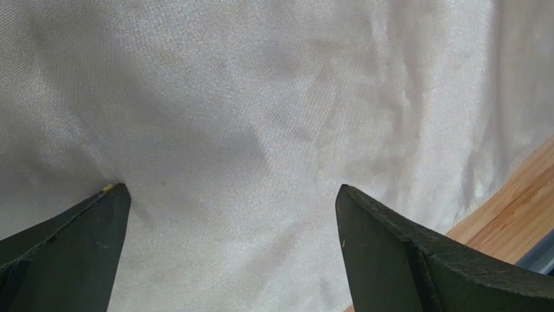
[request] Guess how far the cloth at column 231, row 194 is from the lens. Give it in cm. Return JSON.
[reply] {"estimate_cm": 17.7}
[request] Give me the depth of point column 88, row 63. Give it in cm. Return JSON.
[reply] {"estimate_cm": 12.8}
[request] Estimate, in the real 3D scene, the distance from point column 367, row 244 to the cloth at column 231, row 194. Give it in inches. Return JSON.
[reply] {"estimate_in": 2.9}
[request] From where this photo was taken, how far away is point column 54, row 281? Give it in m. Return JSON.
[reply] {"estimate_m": 0.086}
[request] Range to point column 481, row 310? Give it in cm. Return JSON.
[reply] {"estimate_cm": 6.7}
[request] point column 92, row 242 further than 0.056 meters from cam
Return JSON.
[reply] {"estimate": true}
